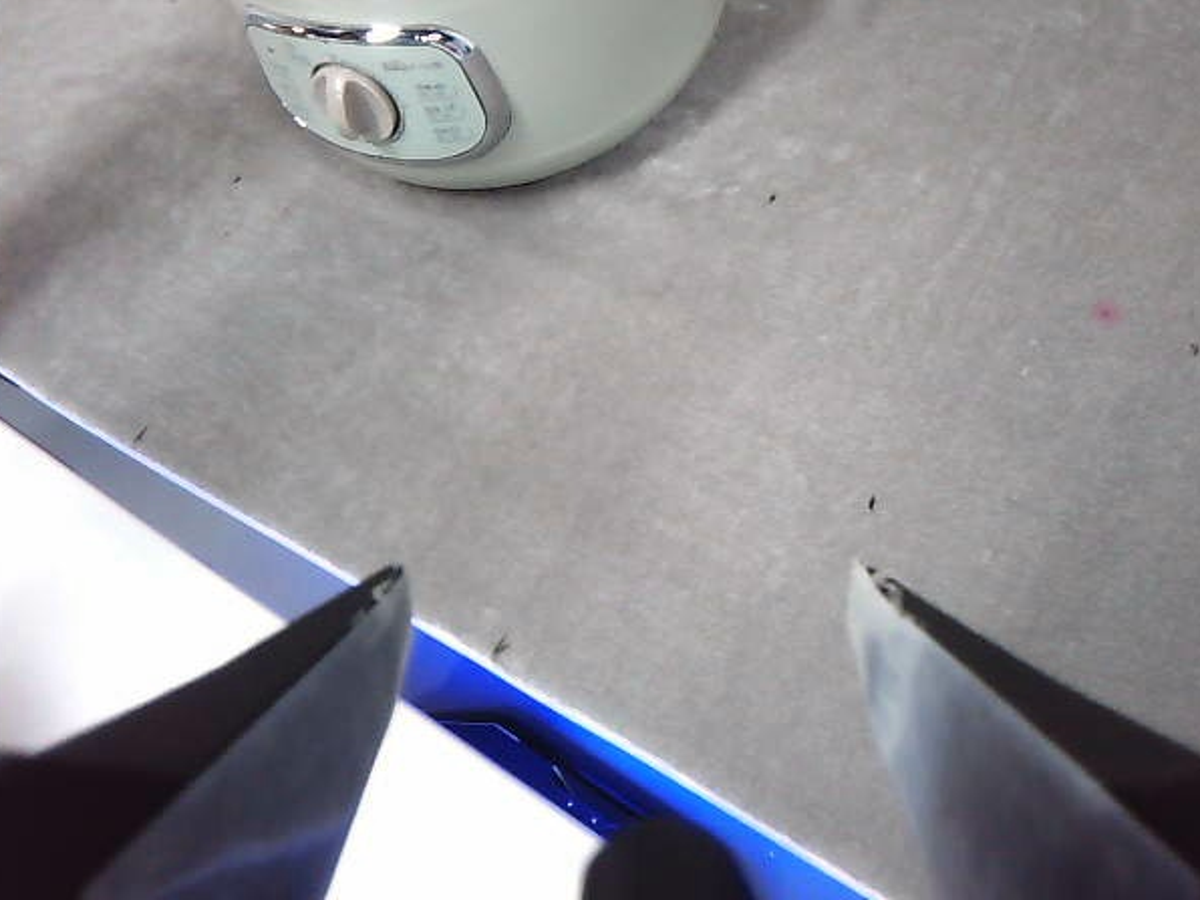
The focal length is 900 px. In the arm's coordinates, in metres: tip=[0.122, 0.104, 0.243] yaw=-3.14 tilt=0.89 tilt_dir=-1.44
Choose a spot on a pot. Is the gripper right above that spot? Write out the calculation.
Pot: at (572, 55)
Where the gripper would land: (739, 812)
Gap right in the image ≈ -0.056 m
Gap up in the image ≈ 0.290 m
Image right, in the arm's axes = (cos(yaw), sin(yaw)) = (cos(-3.14), sin(-3.14)) = (-1.000, -0.002)
Image up, in the arm's axes = (-sin(yaw), cos(yaw)) = (0.002, -1.000)
Move = gap right × image right + gap up × image up = -0.056 × (-1.000, -0.002) + 0.290 × (0.002, -1.000) = (0.057, -0.290) m
Target = tip + move = (0.122, 0.104) + (0.057, -0.290) = (0.179, -0.186) m
Length of the move = √(0.057² + (-0.290)²) = 0.296 m
Lined up (within 0.02 m)? 0.296 ≥ 0.02, so no
